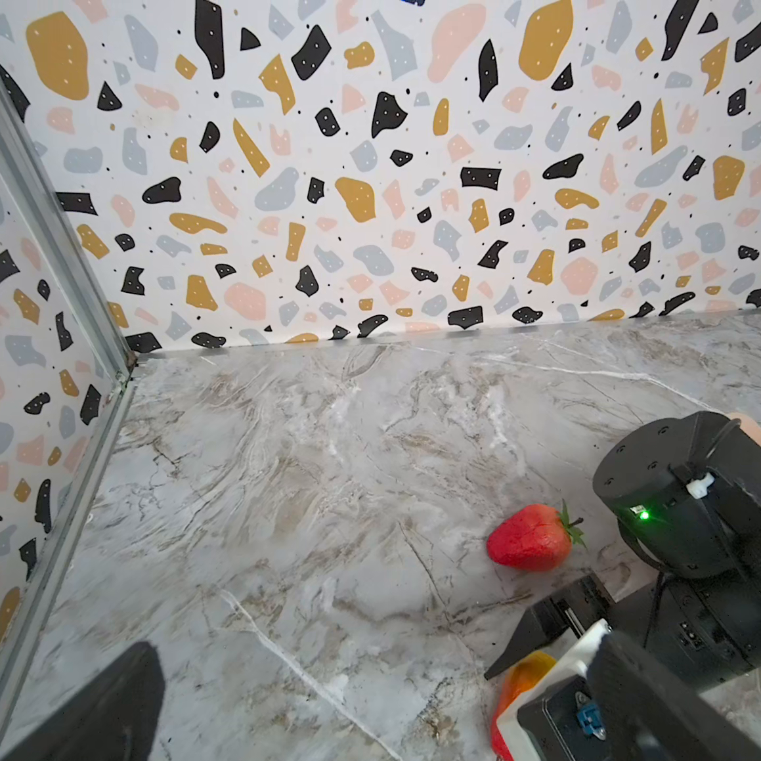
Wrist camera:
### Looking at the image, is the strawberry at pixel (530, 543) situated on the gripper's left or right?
right

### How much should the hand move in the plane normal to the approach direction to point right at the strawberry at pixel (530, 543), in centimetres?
right 14.2 centimetres and down 18.6 centimetres

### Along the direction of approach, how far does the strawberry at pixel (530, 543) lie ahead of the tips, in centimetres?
24.1 centimetres

